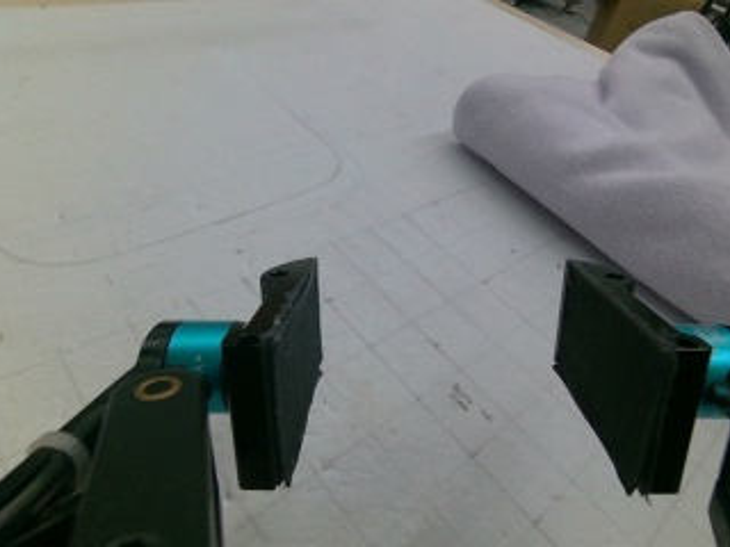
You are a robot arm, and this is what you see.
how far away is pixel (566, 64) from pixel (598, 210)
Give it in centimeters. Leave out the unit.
26.9

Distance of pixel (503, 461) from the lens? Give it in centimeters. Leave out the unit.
14.5

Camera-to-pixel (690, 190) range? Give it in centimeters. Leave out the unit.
19.1

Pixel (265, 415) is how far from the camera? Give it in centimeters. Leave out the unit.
7.5

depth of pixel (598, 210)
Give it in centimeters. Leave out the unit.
20.7

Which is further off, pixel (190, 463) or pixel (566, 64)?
pixel (566, 64)

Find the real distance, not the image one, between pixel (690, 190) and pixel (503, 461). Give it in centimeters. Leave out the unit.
13.5

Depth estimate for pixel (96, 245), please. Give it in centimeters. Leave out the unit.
18.0

